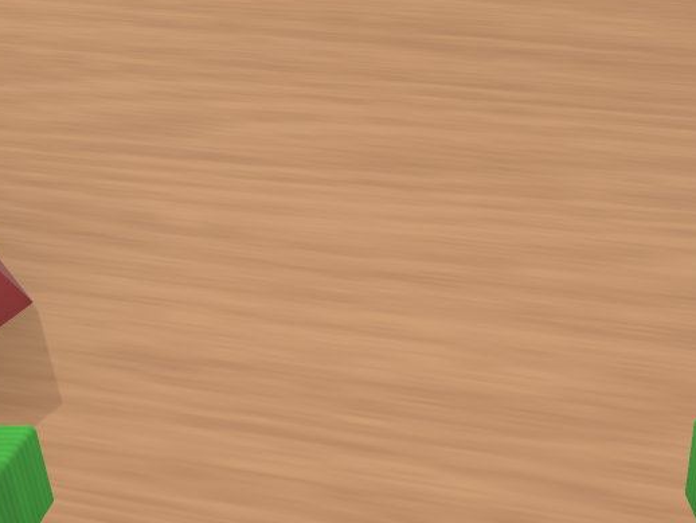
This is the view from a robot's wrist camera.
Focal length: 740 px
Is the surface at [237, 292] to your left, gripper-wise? Yes.
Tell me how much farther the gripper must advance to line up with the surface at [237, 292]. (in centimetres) 6.1 cm.
